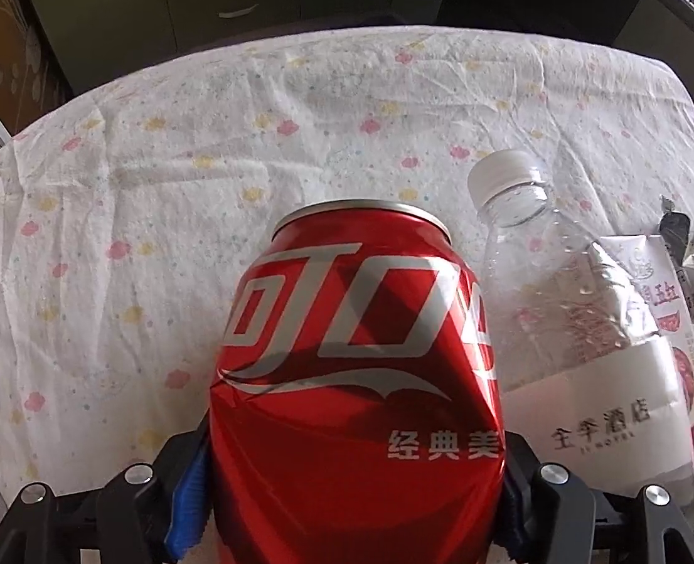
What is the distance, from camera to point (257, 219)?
0.15m

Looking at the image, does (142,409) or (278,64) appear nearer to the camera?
(142,409)

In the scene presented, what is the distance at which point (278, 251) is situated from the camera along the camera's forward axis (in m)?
0.09

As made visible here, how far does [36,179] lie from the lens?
0.433 ft

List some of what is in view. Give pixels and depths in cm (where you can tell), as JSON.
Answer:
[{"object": "milk carton", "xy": [676, 323]}, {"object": "clothed tabletop", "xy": [282, 128], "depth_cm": 16.4}, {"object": "clear water bottle", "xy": [575, 329]}, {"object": "crumpled snack wrapper", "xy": [688, 266]}]

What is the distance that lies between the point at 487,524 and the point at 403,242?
0.211 feet

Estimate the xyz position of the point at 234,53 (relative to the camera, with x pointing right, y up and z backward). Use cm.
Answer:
(-6.2, 12.9, -18.3)

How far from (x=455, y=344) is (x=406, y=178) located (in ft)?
0.38

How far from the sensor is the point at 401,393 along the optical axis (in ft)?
0.25

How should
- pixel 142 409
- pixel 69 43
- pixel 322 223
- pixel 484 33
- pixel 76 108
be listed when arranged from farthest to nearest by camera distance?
1. pixel 69 43
2. pixel 484 33
3. pixel 76 108
4. pixel 142 409
5. pixel 322 223

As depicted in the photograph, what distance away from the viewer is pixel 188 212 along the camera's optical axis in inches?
5.87

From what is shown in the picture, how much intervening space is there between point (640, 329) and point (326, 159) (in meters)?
0.14

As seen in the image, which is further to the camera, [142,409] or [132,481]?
[142,409]

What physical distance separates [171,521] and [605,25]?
3.654 feet

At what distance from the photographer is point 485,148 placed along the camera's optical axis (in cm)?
18.9

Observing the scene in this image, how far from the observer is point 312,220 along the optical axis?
0.09 meters

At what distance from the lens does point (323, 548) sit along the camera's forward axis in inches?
2.52

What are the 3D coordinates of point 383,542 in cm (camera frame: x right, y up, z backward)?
(0.7, -5.1, -6.3)
